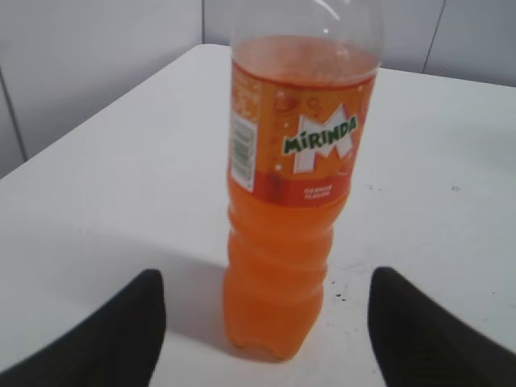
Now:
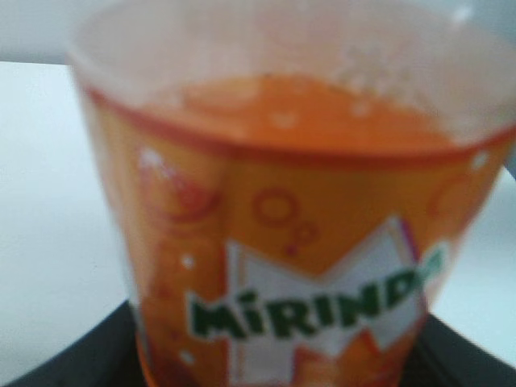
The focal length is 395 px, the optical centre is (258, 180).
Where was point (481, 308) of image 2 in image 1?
out of view
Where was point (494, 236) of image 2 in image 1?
out of view
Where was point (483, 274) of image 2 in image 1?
out of view
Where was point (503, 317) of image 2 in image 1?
out of view
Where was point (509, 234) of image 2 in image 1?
out of view
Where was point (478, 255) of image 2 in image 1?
out of view
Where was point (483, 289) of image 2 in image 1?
out of view
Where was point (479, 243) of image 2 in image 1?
out of view
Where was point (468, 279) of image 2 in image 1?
out of view
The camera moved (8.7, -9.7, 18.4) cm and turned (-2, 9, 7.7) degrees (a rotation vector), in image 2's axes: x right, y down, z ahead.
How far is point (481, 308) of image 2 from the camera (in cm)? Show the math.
In image 1: out of view, so can't triangulate
Depth ≈ 15.9 cm
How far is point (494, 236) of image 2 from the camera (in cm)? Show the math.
In image 1: out of view, so can't triangulate
Depth ≈ 19.2 cm
